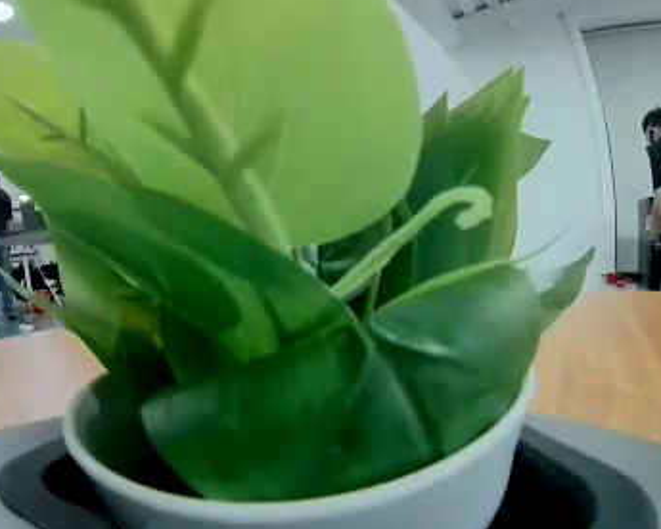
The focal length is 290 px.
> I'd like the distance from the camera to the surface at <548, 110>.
Approximately 1.990 m.
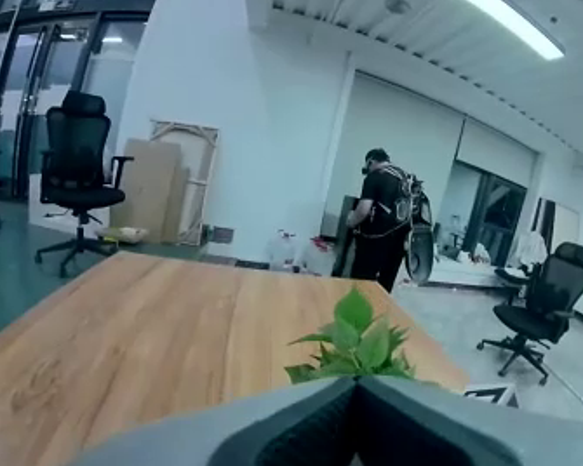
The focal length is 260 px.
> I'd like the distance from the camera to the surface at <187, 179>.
Approximately 2.710 m.
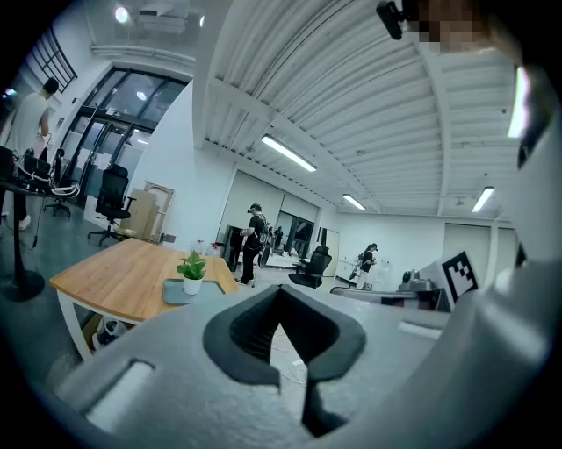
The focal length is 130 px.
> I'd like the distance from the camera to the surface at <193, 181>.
Approximately 2.797 m.
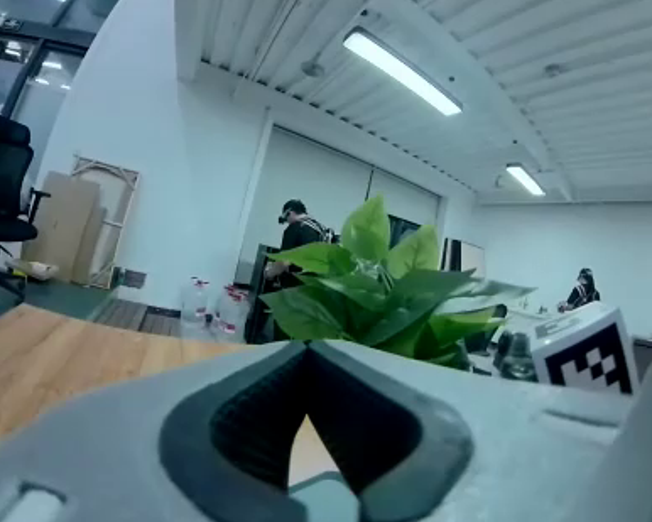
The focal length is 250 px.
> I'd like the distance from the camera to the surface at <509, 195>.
Approximately 4.283 m.
